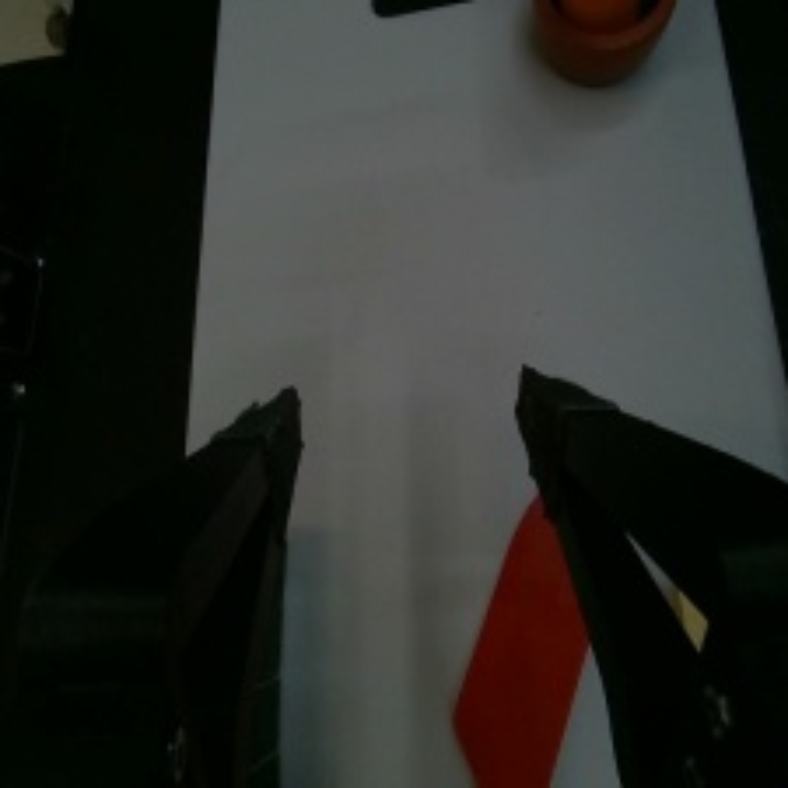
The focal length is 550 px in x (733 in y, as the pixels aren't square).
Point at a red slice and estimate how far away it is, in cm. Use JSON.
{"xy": [527, 674], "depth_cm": 22.8}
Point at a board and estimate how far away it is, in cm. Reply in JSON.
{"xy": [460, 246], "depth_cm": 28.8}
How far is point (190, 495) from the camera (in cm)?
9.3
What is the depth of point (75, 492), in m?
0.300
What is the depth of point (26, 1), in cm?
164.4
